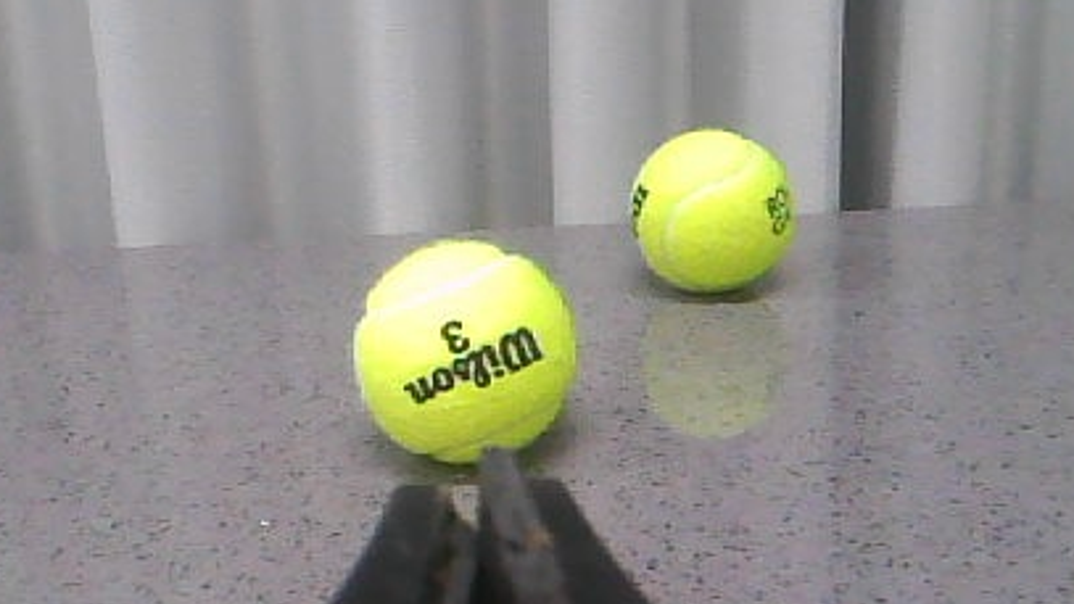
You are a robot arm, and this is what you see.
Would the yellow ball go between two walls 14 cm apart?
Yes.
